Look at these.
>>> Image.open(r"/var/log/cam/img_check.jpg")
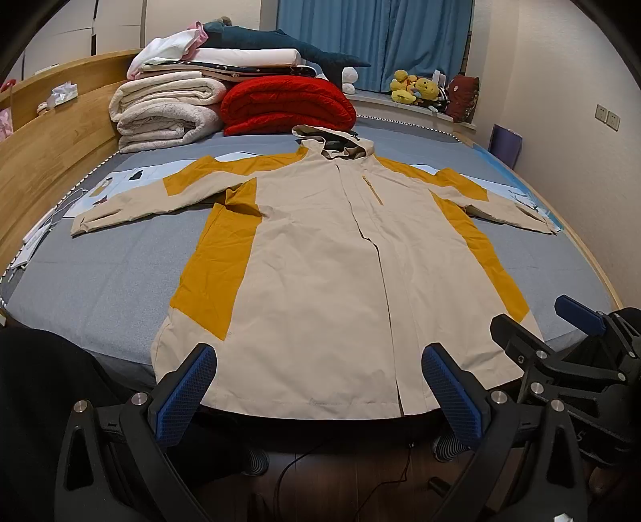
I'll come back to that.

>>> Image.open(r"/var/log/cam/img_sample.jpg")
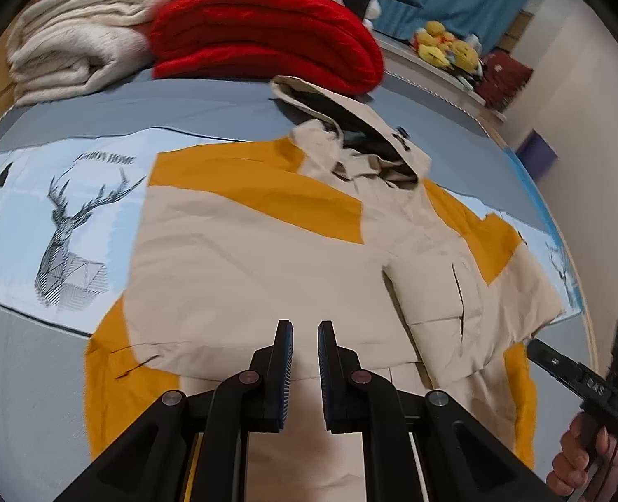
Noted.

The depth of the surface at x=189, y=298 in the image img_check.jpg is 0.302 m.
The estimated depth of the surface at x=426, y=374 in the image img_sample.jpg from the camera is 0.236 m.
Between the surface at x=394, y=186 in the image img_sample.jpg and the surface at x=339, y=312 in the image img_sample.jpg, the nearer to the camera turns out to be the surface at x=339, y=312 in the image img_sample.jpg.
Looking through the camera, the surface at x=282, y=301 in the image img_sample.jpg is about 0.233 m away.
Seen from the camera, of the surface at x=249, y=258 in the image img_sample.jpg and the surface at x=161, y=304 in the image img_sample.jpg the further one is the surface at x=249, y=258 in the image img_sample.jpg.
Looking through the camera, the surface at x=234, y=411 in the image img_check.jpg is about 0.228 m away.
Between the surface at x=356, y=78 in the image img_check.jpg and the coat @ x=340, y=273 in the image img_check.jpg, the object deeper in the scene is the surface at x=356, y=78 in the image img_check.jpg.
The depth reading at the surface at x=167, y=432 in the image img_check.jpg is 0.057 m.
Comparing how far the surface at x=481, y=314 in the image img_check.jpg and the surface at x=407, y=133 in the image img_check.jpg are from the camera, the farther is the surface at x=407, y=133 in the image img_check.jpg.
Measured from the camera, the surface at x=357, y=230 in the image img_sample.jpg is 0.303 m away.
